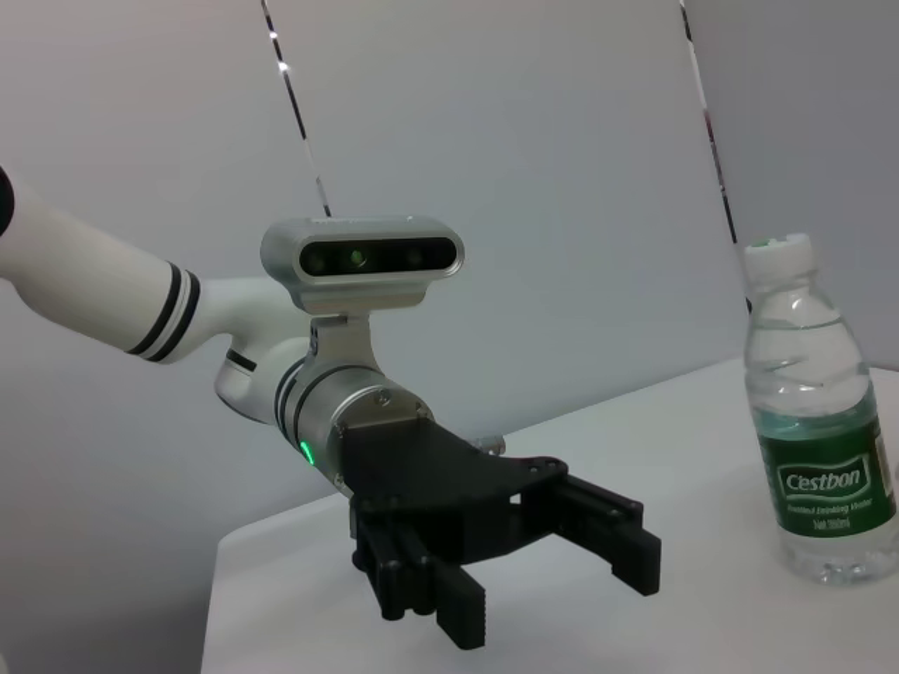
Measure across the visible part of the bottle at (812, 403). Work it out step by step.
Actual size ≈ 18.0 cm
Opposite edges: (774, 240), (855, 581)
Size in the image = √((855 − 774)² + (581 − 240)²) = 350 px
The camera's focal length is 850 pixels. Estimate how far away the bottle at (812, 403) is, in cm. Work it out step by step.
Distance from the camera = focal length × actual size / size in the image = 850 × 18.0 / 350 = 43.7 cm
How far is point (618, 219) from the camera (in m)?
0.887
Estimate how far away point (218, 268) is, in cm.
80.0
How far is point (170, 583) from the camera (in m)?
0.836
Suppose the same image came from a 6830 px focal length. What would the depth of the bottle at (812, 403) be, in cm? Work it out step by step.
Distance from the camera = focal length × actual size / size in the image = 6830 × 18.0 / 350 = 351.3 cm
